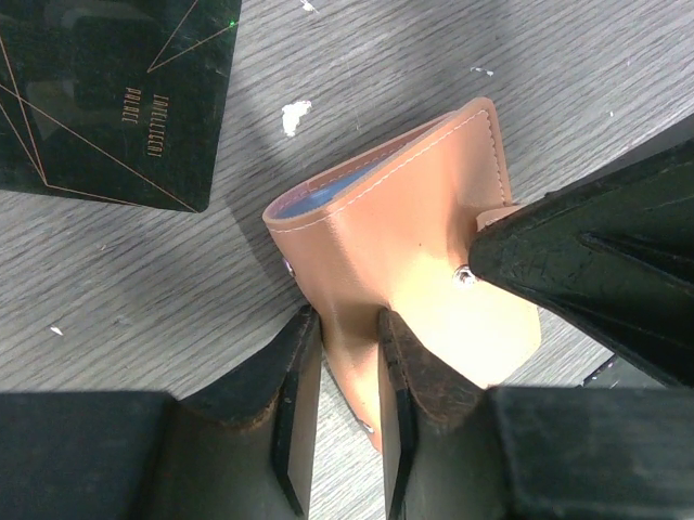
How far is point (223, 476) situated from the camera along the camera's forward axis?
0.048 meters

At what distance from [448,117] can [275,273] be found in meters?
0.068

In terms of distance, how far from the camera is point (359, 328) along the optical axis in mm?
138

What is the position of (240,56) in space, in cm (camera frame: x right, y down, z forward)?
(-2.7, -5.1, 11.7)

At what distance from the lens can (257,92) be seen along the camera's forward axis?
0.122m

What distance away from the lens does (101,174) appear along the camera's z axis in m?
0.112

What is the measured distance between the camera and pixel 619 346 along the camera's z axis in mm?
110

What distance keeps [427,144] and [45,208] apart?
0.315 feet

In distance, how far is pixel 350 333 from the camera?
0.138 m

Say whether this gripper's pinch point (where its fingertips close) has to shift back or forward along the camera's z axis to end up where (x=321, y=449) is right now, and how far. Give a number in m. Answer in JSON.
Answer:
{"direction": "forward", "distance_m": 0.028}

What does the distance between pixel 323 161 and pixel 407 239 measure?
0.109 ft

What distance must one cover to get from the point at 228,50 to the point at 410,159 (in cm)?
5.3

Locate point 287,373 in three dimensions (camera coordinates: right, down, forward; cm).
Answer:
(-1.1, 2.2, 9.1)

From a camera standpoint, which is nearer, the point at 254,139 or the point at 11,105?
the point at 11,105

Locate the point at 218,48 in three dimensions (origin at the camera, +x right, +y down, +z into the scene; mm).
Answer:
(-31, -51, 114)

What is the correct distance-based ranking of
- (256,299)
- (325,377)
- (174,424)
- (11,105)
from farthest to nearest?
(325,377)
(256,299)
(11,105)
(174,424)

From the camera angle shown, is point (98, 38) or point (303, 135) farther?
point (303, 135)

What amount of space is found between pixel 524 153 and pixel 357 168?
0.071m

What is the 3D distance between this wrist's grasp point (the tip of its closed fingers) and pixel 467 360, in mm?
50

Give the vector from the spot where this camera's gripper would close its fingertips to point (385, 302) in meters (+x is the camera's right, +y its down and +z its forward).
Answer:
(0.012, -0.006, -0.012)

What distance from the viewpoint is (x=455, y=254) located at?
0.480 feet

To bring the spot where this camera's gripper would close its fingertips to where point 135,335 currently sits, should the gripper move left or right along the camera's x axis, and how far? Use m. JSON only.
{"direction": "left", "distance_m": 0.058}

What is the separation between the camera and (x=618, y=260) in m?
0.106

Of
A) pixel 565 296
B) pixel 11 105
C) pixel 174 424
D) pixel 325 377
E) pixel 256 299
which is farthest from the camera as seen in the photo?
pixel 325 377

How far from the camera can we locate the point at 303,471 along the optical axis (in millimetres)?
89

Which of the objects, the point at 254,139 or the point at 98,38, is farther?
the point at 254,139

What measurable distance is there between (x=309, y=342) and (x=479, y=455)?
79 mm
